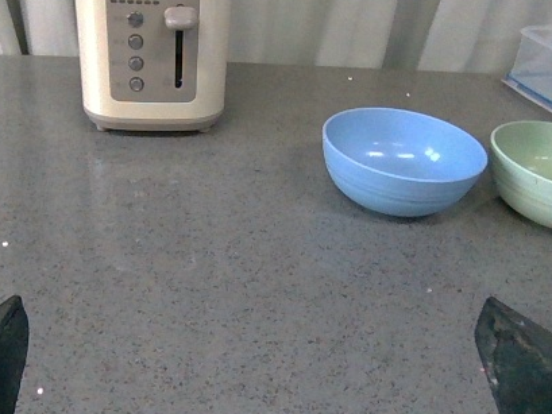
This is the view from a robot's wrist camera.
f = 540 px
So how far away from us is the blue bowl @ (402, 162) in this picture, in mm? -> 508 millimetres
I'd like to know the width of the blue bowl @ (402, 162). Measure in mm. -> 131 millimetres
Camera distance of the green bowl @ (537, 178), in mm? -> 420 millimetres
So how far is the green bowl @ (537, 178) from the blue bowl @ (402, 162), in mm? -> 116 millimetres
